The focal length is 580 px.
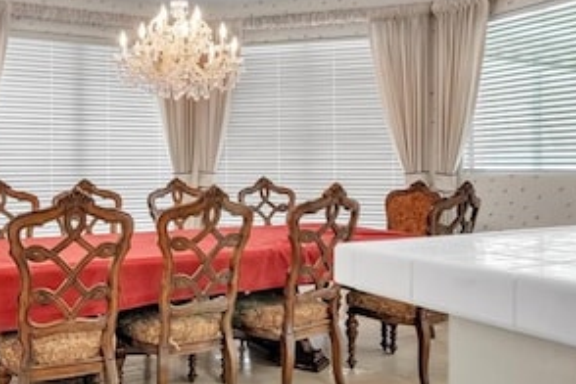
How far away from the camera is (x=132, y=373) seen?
10.8 ft

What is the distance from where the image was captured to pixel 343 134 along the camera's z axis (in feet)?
17.4

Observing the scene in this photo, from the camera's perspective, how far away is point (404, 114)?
16.5 ft

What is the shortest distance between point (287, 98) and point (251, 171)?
0.73 meters

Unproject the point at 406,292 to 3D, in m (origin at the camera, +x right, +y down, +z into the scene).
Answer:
(0.15, 0.14, 0.83)

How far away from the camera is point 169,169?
5.21m

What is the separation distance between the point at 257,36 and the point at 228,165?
1.20 metres

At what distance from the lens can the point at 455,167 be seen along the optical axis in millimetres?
4926

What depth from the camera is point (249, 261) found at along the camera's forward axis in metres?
2.97

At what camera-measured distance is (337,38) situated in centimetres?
524

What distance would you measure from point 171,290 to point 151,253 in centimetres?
33

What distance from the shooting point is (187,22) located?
3109 mm

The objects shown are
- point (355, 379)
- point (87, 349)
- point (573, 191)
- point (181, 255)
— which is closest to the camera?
point (87, 349)

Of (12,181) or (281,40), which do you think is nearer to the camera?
(12,181)

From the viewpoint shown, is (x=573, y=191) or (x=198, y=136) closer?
(x=573, y=191)

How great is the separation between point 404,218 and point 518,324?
149 inches

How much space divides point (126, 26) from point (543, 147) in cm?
344

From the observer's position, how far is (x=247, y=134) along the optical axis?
5366 mm

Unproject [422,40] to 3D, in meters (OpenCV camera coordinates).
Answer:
(1.06, -1.25, 5.01)

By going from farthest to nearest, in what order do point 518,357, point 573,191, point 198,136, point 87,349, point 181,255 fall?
point 198,136 > point 573,191 > point 181,255 > point 87,349 > point 518,357

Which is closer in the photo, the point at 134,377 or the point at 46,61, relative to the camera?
the point at 134,377

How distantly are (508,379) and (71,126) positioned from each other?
15.1 ft

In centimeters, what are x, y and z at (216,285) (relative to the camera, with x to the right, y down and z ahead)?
(-35, 44, 277)
